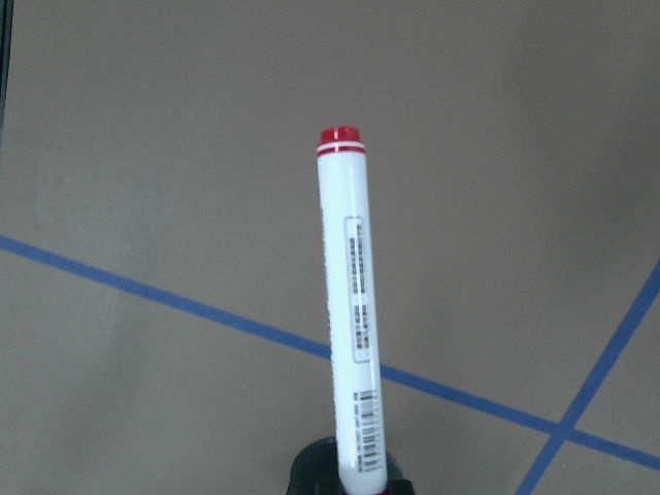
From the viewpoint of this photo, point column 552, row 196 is two hundred eighty-four millimetres away.
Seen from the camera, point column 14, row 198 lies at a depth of three hundred twenty-nine millimetres.
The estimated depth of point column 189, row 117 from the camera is two hundred ninety-one millimetres.
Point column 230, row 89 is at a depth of two hundred eighty-two millimetres.
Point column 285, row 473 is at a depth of three hundred seventy-six millimetres.
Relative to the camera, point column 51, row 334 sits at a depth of three hundred fifty-nine millimetres.
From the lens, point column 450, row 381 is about three hundred forty millimetres away.
